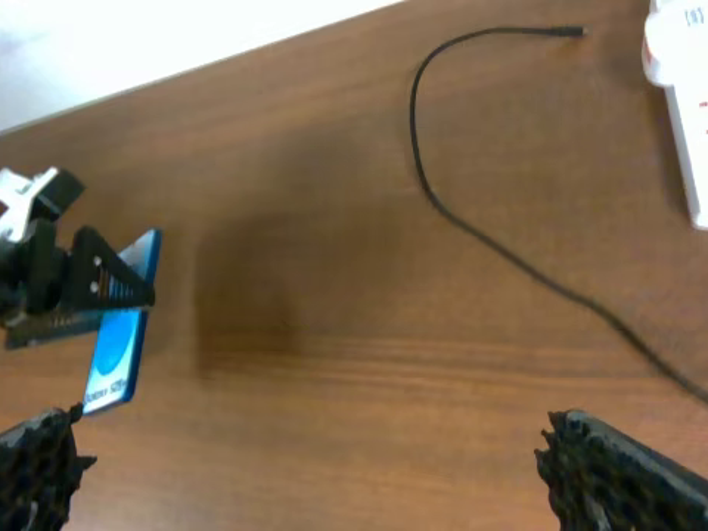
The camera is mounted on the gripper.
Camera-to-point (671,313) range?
320 mm
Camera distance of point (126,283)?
358 mm
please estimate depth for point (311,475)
356 mm
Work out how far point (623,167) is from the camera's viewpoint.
370 mm
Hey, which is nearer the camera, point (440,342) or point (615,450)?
point (615,450)
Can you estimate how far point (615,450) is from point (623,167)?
341 mm
